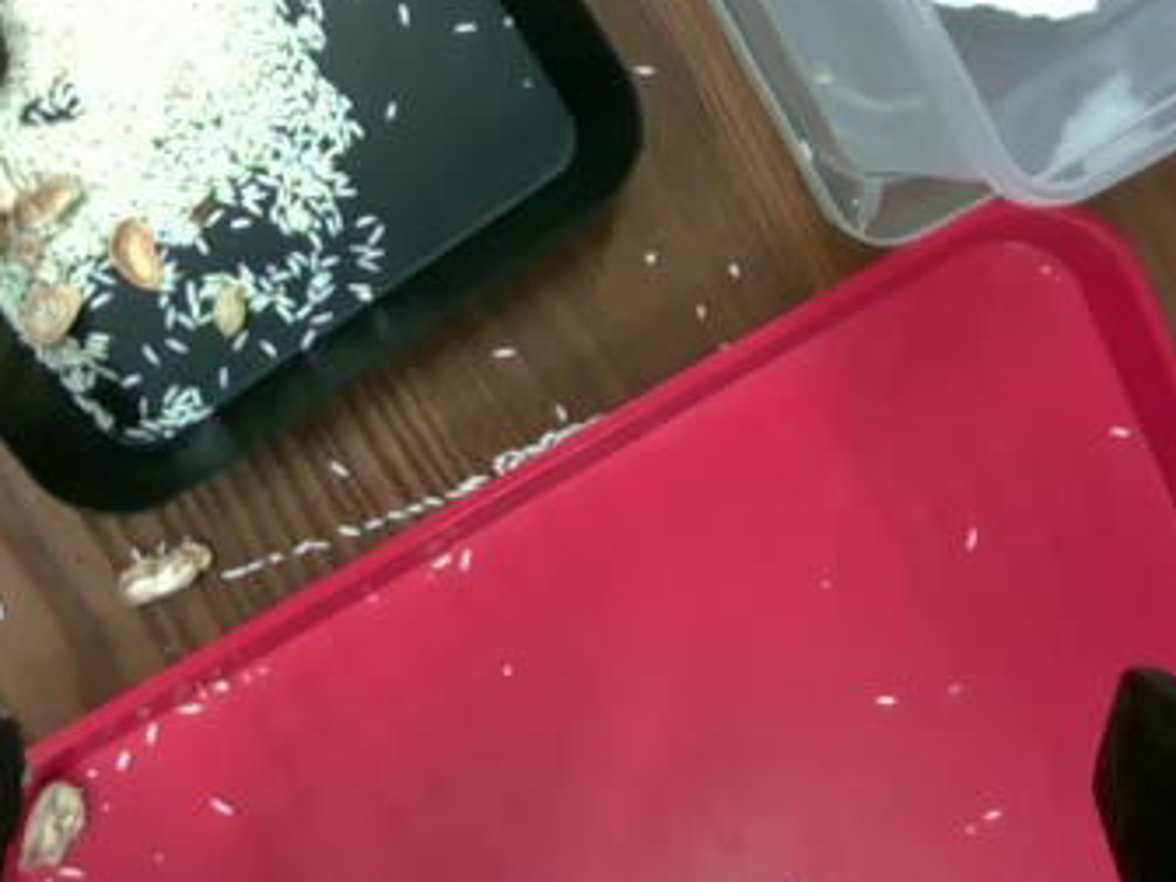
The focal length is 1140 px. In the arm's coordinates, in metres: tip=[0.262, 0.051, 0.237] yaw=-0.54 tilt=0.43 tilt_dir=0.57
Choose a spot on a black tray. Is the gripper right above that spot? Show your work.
Black tray: pixel (470, 61)
Where the gripper would land: (387, 376)
Gap right in the image ≈ 0.023 m
Gap up in the image ≈ 0.093 m
Image right, in the arm's axes = (cos(yaw), sin(yaw)) = (cos(-0.54), sin(-0.54)) = (0.858, -0.514)
Image up, in the arm's axes = (-sin(yaw), cos(yaw)) = (0.514, 0.858)
Move = gap right * image right + gap up * image up = 0.023 * (0.858, -0.514) + 0.093 * (0.514, 0.858) = (0.068, 0.068) m
New position = tip + move = (0.262, 0.051) + (0.068, 0.068) = (0.330, 0.119) m
Distance to move = sqrt(0.068^2 + 0.068^2) = 0.096 m
Lined up (within 0.02 m)? 0.096 >= 0.02, so no
